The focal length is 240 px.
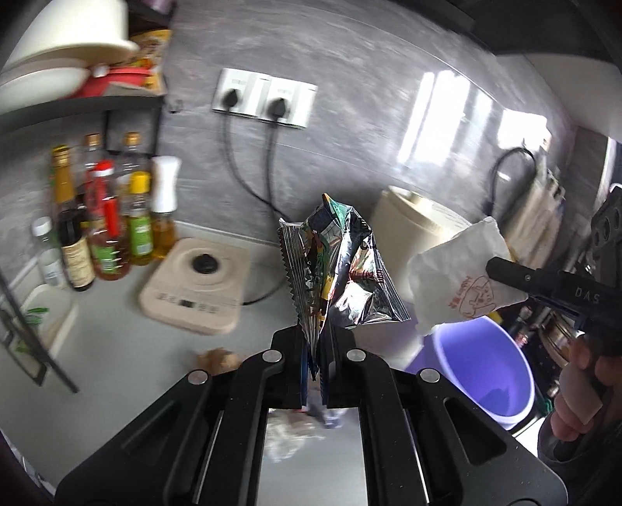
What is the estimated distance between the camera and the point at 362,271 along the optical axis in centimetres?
11.6

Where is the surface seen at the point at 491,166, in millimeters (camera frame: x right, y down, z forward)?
(450, -207, 438)

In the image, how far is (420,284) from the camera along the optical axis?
20.1 centimetres

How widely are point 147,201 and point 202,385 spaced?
42.4 centimetres

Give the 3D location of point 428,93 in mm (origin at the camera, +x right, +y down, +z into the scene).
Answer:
(241, -316, 363)

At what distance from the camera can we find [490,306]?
0.508 feet

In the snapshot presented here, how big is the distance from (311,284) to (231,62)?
1.464 ft

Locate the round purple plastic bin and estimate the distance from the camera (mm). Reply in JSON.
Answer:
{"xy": [485, 373], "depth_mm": 263}

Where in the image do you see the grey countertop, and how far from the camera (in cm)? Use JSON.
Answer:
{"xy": [116, 350], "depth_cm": 23.9}

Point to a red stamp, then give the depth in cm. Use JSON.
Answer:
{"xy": [481, 294], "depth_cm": 16.1}

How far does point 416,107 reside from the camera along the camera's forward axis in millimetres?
381

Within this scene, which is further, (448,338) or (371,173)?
(371,173)

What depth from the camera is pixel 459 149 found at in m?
0.42

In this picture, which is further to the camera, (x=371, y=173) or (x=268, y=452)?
(x=371, y=173)

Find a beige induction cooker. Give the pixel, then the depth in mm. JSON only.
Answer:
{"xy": [198, 288], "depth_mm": 375}

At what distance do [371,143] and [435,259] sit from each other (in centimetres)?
31.4

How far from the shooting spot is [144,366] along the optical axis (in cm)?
24.4

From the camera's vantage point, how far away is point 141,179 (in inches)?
12.80

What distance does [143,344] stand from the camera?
0.27 m

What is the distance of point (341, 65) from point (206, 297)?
18.62 inches

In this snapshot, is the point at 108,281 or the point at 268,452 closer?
the point at 268,452
